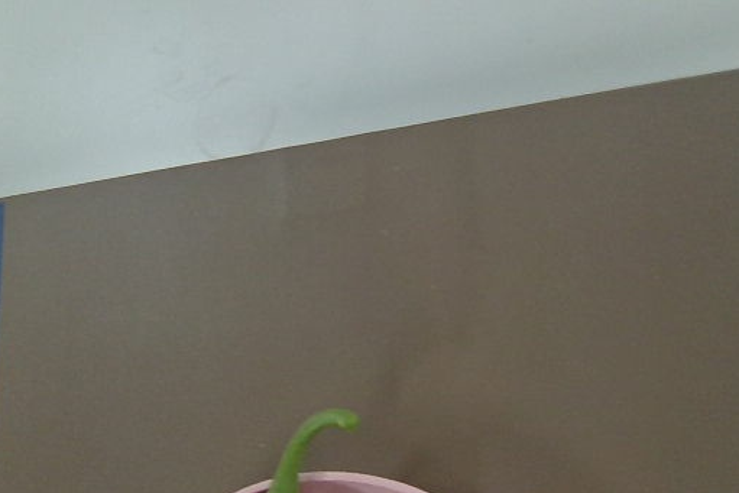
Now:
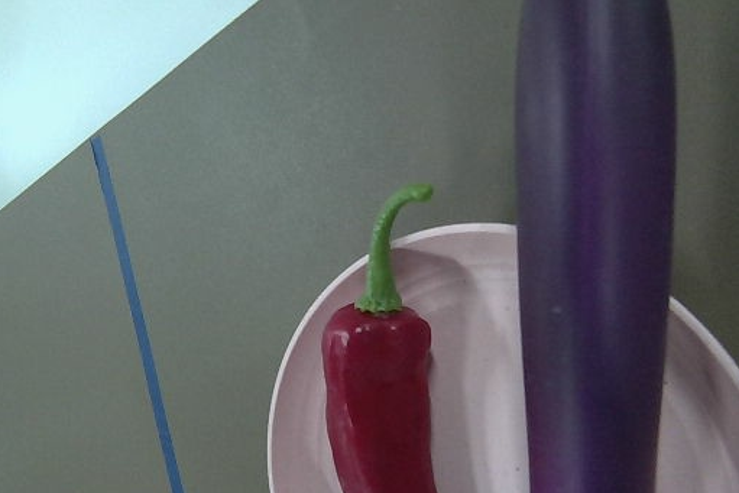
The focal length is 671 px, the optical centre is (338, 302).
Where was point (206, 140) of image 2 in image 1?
[131, 263]
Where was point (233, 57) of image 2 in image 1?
[189, 196]
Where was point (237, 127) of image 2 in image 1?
[171, 266]
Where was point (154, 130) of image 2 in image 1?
[72, 226]
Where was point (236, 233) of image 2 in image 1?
[135, 370]
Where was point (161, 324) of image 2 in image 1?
[11, 431]
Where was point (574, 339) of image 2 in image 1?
out of view
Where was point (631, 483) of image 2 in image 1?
out of view
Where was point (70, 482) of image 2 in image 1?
out of view
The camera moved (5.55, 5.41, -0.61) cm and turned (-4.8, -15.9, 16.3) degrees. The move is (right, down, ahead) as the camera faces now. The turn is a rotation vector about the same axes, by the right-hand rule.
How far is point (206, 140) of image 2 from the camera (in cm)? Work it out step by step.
Same point in image 1: (131, 263)
Lens distortion: small
Corrected for the turn = (131, 263) rotated by (4.8, 15.9, -16.3) degrees = (310, 241)
Disparity in x = 310 - 206 = 104 px
Pixels from centre = 310 - 338 = -28 px
Depth = (focal length · move right - pixels from centre · move ahead) / disparity = (671 · 5.55 - (-28) · (-0.61)) / 104 = (3724.05 - 17.08) / 104 = 3706.97 / 104 = 35.6 cm
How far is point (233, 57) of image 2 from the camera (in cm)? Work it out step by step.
Same point in image 1: (189, 196)
Lens distortion: small
Corrected for the turn = (189, 196) rotated by (4.8, 15.9, -16.3) degrees = (343, 161)
Disparity in x = 343 - 233 = 110 px
Pixels from centre = 343 - 338 = 5 px
Depth = (focal length · move right - pixels from centre · move ahead) / disparity = (671 · 5.55 - 5 · (-0.61)) / 110 = (3724.05 - (-3.05)) / 110 = 3727.1 / 110 = 33.9 cm
